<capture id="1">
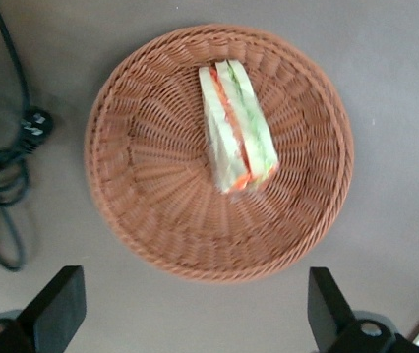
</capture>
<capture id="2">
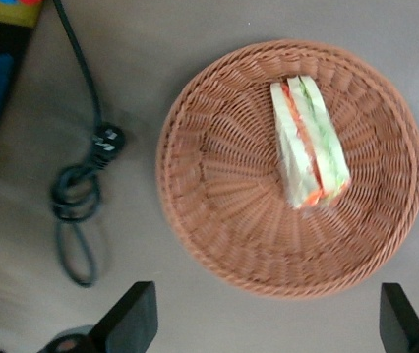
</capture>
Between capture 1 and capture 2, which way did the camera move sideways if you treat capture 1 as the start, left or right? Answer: left
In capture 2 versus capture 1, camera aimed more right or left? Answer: left
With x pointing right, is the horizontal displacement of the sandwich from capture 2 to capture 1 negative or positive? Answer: negative
